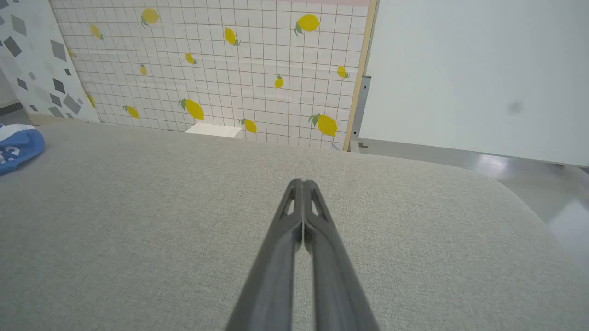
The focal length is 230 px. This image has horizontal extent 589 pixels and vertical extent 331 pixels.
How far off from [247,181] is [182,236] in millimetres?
118

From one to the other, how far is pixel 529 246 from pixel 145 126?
53.88 inches

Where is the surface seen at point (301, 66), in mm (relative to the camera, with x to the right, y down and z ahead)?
(24, -355, 821)

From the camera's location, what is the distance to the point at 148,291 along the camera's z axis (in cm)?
20.8

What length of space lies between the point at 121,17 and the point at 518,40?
1489mm

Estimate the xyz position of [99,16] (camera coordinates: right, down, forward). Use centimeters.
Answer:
(-75.9, -57.9, 84.4)

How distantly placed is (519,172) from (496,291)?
122.3 cm

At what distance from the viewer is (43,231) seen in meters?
0.253

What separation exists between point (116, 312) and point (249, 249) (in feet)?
0.419

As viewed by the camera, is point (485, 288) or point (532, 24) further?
point (532, 24)

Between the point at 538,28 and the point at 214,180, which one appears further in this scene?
the point at 538,28

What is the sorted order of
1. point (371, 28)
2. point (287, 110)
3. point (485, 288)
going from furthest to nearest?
point (287, 110) → point (371, 28) → point (485, 288)

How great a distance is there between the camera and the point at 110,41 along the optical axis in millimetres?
896

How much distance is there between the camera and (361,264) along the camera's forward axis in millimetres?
240

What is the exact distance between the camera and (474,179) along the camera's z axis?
404 millimetres

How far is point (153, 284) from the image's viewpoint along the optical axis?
214 millimetres

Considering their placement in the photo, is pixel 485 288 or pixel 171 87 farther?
pixel 171 87

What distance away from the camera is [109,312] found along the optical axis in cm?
19.2

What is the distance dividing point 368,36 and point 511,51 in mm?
581

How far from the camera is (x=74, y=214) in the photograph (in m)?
0.275

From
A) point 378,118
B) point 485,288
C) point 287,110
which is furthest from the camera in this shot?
point 378,118

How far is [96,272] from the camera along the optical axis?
21.9cm

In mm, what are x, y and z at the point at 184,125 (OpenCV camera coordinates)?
(-511, -183, 1055)
